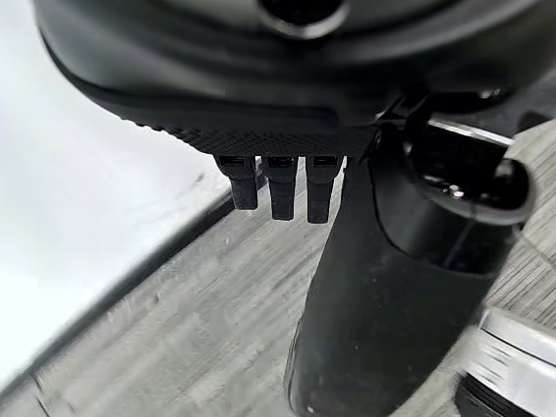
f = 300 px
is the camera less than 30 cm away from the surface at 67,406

No.

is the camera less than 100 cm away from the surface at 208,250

Yes.

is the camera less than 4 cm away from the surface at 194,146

No.

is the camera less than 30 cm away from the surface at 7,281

No.

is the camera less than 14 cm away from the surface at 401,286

Yes.

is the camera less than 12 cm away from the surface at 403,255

Yes.

